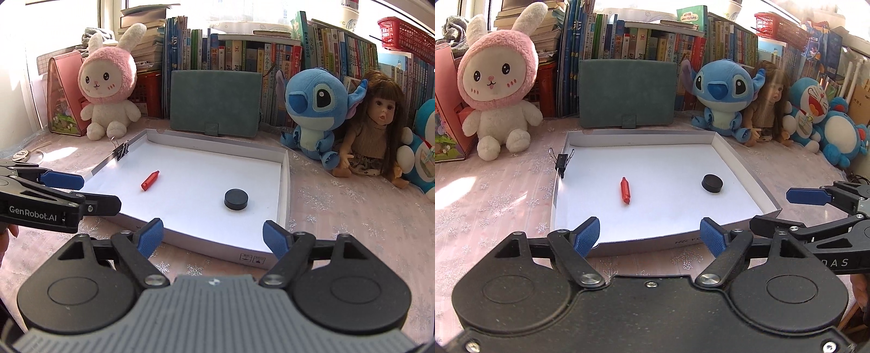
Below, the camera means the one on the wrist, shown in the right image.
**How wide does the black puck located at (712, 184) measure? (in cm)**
3.3 cm

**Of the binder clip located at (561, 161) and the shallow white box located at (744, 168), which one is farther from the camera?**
the shallow white box

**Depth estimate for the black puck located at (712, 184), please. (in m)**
0.307 m

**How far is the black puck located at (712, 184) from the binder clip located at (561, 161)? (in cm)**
22.7 cm

